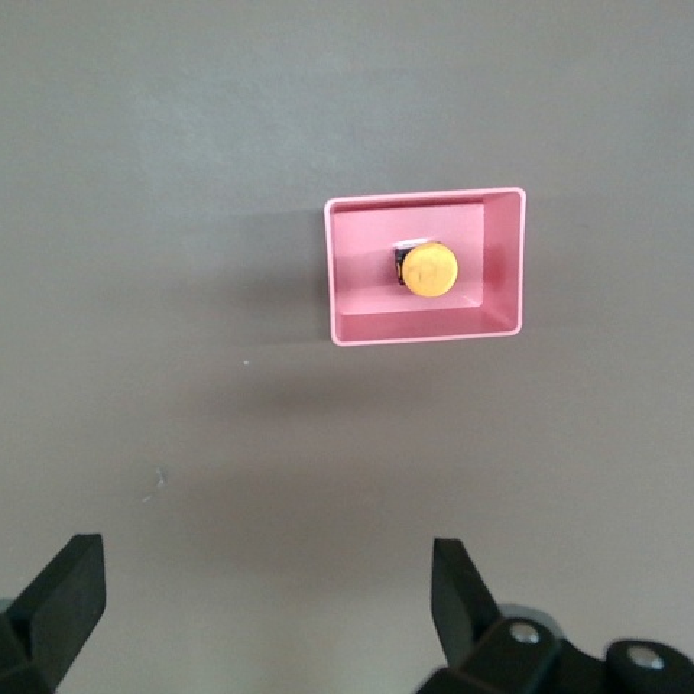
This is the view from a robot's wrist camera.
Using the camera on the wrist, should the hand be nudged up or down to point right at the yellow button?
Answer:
up
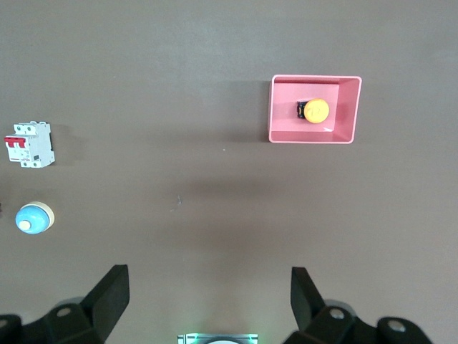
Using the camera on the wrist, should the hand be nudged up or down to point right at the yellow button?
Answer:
up
